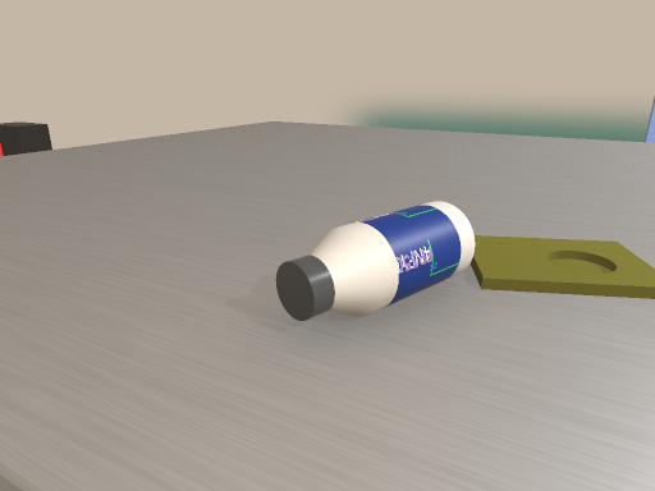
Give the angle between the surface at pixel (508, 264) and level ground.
0°
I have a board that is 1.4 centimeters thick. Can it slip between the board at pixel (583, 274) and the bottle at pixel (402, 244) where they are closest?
No
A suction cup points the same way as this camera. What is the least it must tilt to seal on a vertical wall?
20°
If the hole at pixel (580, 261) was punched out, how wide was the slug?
4.2 centimeters
